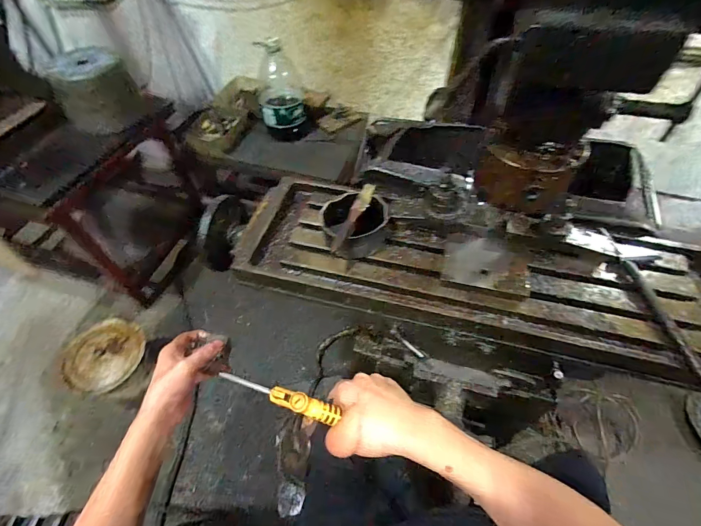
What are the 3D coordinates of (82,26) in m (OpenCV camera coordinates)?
(-1.242, -1.097, 1.628)

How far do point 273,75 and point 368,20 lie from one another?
0.50 meters

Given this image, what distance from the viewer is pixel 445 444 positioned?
32.8 cm

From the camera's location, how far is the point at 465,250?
57.7cm

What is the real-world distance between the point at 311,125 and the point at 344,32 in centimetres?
42.1

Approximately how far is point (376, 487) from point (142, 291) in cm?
141.9

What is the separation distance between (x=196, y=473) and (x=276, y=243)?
0.98 meters

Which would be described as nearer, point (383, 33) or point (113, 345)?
point (113, 345)

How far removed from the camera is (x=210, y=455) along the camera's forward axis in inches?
47.45

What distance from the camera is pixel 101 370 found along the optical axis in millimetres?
1102

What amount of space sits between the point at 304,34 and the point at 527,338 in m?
1.60

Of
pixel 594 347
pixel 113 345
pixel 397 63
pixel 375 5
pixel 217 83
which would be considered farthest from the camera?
pixel 217 83

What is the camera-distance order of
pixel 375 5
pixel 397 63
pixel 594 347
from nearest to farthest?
pixel 594 347 → pixel 375 5 → pixel 397 63

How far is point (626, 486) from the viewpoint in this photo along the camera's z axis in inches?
45.57

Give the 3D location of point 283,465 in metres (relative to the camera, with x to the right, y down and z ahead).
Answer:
(-0.196, 0.593, 1.026)

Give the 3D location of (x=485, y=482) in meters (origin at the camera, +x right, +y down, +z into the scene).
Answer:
(0.120, 0.195, 0.311)

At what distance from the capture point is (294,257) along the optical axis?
1.961 ft

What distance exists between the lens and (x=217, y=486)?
1.16 metres

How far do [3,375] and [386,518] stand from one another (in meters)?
1.68

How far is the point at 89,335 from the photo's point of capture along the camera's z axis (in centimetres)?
119.5

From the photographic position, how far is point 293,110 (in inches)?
57.50

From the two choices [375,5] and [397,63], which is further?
[397,63]

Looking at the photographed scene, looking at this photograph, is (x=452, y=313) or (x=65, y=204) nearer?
(x=452, y=313)
